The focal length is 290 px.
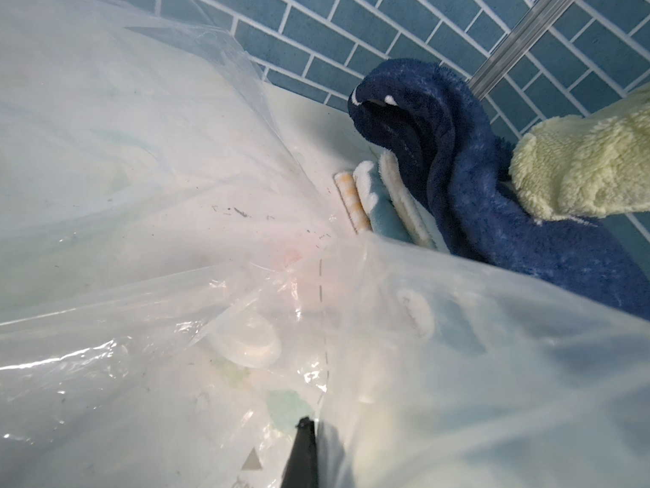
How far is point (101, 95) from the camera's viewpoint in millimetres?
259

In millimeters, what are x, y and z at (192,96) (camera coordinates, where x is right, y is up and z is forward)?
(-147, 152, 322)

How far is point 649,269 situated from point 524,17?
1.435 ft

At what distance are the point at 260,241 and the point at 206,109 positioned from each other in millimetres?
165

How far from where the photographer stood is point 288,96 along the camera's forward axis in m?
0.442

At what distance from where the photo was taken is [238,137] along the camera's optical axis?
1.075 feet

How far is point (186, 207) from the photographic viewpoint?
9.65 inches

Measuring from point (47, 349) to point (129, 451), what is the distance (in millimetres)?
70

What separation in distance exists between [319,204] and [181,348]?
0.211 m

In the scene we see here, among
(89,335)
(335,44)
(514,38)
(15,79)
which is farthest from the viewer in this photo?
(514,38)

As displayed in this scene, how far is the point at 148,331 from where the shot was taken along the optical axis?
0.180 meters

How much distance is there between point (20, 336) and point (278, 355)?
150 mm

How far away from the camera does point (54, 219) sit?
187 mm

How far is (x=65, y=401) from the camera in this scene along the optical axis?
5.62 inches

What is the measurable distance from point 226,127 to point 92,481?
303mm

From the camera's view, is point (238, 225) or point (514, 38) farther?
point (514, 38)

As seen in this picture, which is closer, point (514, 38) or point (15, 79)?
point (15, 79)

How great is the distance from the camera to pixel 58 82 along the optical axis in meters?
0.243

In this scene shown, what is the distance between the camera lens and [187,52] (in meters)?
0.357

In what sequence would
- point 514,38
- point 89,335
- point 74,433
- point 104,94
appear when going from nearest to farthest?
1. point 74,433
2. point 89,335
3. point 104,94
4. point 514,38

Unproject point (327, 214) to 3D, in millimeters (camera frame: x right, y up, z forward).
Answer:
(2, 31, 340)

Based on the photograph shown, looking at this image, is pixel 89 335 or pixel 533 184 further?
pixel 533 184

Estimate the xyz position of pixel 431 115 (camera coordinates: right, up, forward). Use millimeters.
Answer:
(97, 109, 272)
